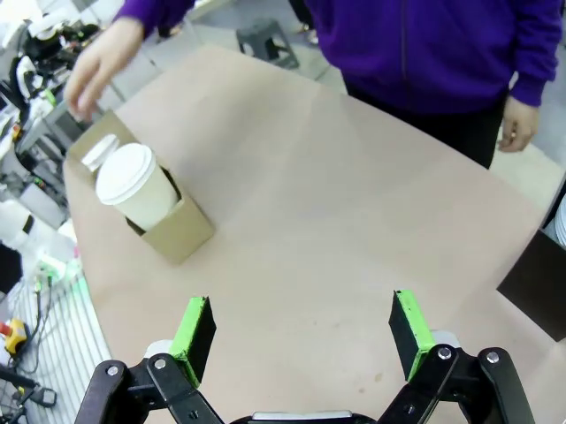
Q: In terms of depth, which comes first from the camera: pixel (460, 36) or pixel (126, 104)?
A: It's pixel (460, 36).
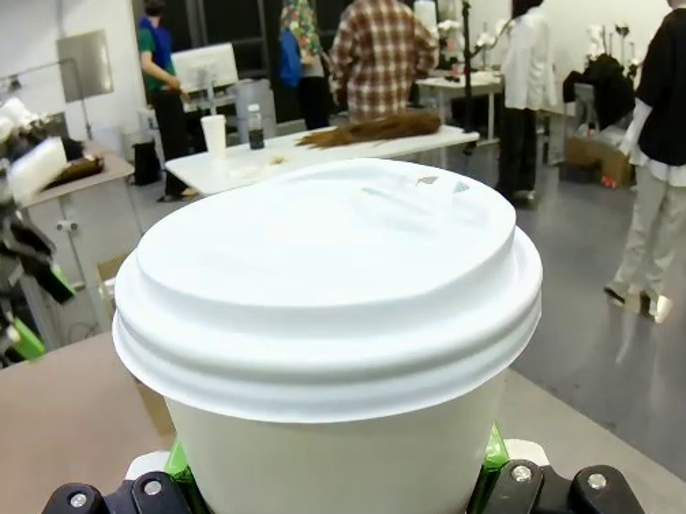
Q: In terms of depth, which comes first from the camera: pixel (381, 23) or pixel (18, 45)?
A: It's pixel (381, 23).
